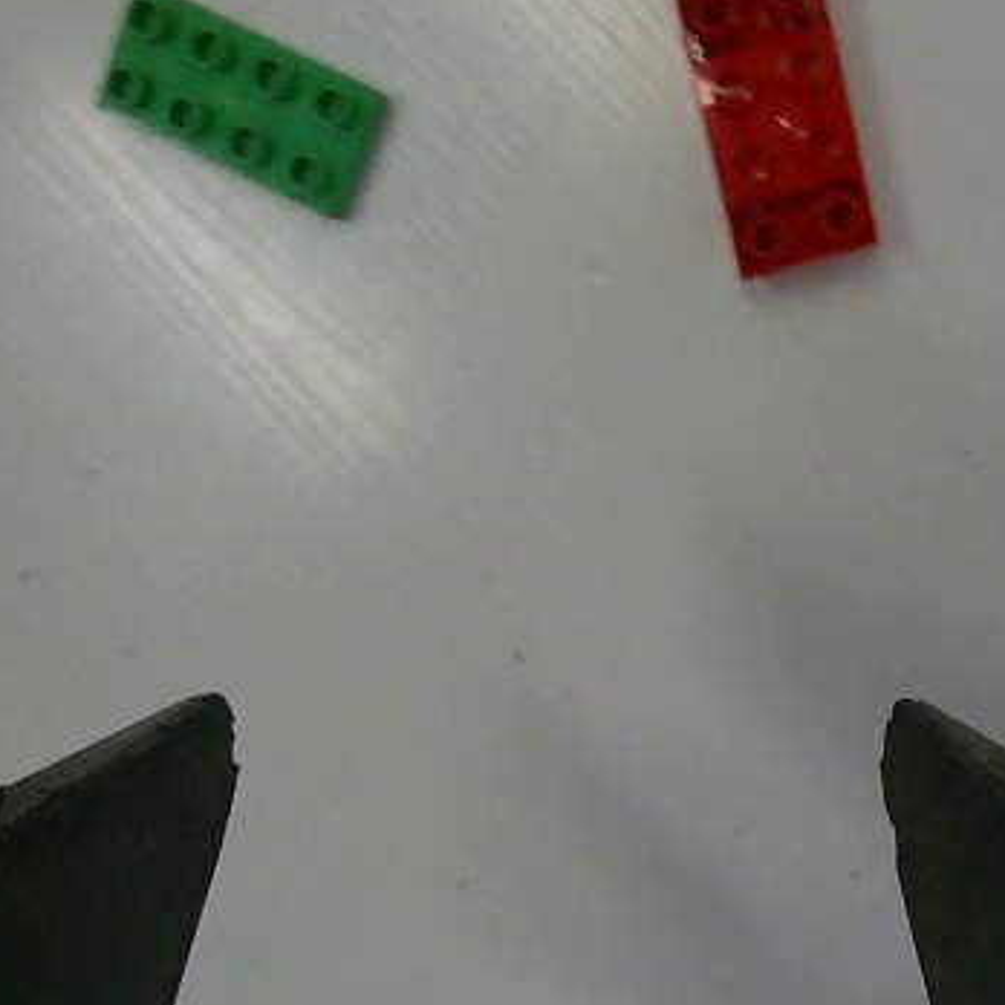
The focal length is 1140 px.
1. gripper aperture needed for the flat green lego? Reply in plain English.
The flat green lego is approximately 3.1 cm in width.
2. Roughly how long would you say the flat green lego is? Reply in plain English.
Lengthwise, the flat green lego comes in at around 6.7 cm.
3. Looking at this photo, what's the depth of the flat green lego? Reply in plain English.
The depth of the flat green lego is 26.6 cm.
